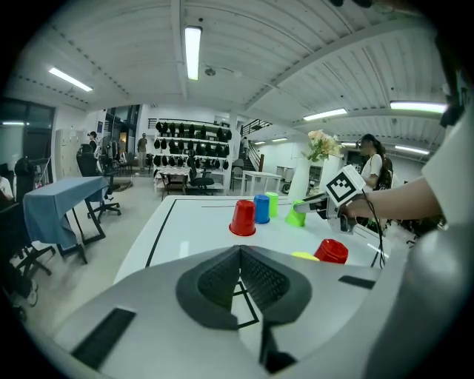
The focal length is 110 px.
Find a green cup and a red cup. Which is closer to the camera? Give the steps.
Green cup: at (295, 219), depth ≈ 33.6 cm
Red cup: at (242, 225), depth ≈ 26.4 cm
Depths: 26.4 < 33.6
Closer: red cup
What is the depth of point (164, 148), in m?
2.430
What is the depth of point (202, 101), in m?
2.880
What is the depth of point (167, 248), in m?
0.189
